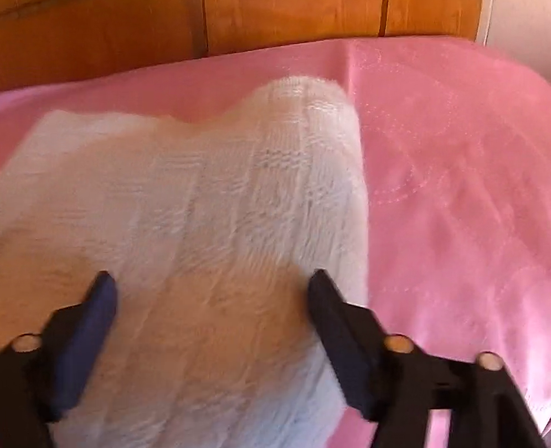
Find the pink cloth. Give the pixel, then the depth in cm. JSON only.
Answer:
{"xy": [487, 181], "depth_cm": 26.9}

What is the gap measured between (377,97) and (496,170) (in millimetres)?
155

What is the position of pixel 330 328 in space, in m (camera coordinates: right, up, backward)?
(0.017, -0.030, -0.096)

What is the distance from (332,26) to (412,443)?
0.649 metres

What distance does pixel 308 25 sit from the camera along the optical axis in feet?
1.769

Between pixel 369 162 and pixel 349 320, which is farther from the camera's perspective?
pixel 369 162

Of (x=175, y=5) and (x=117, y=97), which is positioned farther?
(x=175, y=5)

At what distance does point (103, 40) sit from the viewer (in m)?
0.421

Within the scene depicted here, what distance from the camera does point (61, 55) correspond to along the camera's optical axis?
1.330 ft

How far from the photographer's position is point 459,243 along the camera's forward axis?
0.219 m

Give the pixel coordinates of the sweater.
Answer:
[199, 221]

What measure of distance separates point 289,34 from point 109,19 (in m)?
0.306

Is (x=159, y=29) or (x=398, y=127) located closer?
(x=398, y=127)

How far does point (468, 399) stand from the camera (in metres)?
0.066

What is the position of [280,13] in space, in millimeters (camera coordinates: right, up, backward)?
(23, 354, -505)

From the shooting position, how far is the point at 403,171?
0.272 m

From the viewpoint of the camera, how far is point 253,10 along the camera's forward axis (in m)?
0.487

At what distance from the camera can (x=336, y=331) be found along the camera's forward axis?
9.2cm

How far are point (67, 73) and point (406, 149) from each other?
1.613 ft
